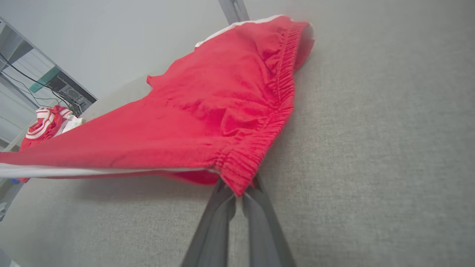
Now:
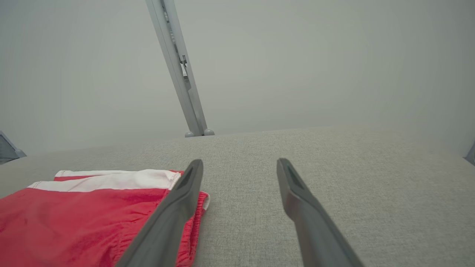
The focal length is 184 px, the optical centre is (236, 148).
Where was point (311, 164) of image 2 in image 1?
[382, 8]
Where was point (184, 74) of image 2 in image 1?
out of view
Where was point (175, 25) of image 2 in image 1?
out of view
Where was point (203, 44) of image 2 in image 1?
out of view
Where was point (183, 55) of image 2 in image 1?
out of view
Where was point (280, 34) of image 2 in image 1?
out of view
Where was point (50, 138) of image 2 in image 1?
[118, 85]
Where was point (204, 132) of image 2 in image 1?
hidden
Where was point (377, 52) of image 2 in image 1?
out of view
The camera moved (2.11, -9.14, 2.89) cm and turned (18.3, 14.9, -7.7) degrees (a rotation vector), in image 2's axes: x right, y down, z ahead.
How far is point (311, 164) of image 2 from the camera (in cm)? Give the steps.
In image 1: (382, 8)
Lens distortion: too large to triangulate
Estimated depth ≈ 26.3 cm
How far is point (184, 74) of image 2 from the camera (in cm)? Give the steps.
In image 1: out of view, so can't triangulate
Estimated depth ≈ 59.5 cm
